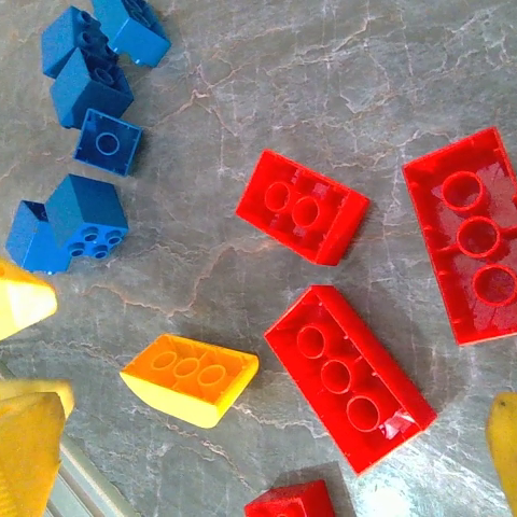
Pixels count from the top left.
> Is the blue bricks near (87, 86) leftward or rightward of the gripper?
Left
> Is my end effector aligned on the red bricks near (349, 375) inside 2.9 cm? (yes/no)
No
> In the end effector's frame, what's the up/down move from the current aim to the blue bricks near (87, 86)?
Up by 5.3 cm
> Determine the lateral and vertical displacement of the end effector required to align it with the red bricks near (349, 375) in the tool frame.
Right by 2.8 cm / down by 4.0 cm
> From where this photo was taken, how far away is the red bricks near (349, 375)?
16.2 cm
